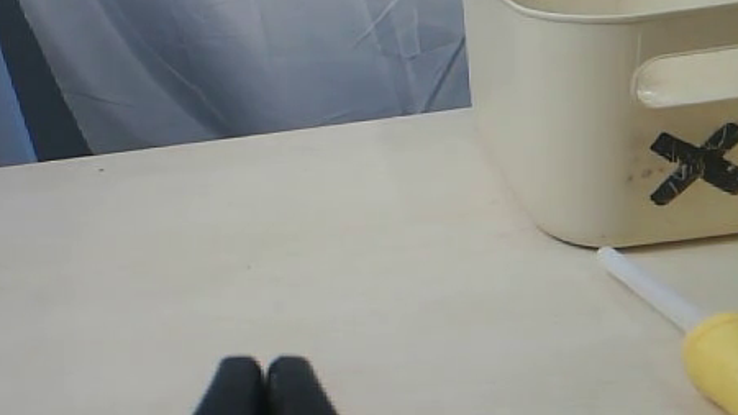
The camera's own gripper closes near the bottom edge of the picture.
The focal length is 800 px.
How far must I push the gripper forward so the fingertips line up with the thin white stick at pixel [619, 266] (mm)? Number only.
309
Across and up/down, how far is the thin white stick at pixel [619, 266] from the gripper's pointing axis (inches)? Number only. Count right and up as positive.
7.8, -4.8
